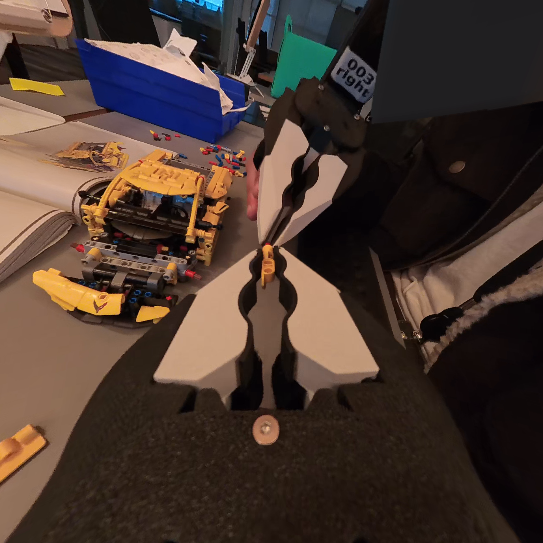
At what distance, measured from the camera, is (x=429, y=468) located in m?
0.044

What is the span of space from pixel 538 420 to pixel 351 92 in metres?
0.270

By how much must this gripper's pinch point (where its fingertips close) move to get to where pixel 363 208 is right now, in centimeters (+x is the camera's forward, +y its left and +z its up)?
(20.0, -14.3, 8.3)

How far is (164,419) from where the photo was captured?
0.055m

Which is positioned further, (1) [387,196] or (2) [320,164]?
(1) [387,196]

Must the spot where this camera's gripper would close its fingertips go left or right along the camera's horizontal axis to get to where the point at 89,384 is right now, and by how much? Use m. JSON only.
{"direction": "left", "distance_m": 0.121}

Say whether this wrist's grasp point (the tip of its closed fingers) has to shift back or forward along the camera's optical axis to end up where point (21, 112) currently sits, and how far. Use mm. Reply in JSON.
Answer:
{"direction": "forward", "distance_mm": 224}

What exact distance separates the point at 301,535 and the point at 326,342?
44 mm

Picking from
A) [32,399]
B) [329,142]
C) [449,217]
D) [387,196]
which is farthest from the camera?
[387,196]

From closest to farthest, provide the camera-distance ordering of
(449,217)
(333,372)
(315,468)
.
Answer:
1. (315,468)
2. (333,372)
3. (449,217)

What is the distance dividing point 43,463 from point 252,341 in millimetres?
147

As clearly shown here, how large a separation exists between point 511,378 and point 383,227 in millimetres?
234

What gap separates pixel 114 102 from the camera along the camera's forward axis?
19.17 inches

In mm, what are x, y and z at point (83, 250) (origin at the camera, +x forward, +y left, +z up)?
(204, 168, 19)

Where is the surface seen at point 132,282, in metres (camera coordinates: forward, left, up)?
(0.186, 0.114, -0.009)

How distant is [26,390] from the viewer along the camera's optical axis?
5.56 inches

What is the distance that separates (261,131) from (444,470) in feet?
2.660

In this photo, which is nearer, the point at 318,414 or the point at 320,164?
the point at 318,414

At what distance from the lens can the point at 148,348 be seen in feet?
0.237

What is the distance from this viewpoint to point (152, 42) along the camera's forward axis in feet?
3.914

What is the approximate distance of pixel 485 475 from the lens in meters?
0.157

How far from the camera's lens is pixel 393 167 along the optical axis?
33.5cm

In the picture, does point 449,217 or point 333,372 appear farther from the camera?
point 449,217

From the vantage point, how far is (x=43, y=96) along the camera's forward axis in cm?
45.4

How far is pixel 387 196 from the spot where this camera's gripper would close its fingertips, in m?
0.280

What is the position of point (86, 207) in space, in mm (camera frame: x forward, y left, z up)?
(208, 169, 58)

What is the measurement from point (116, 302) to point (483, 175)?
0.372m
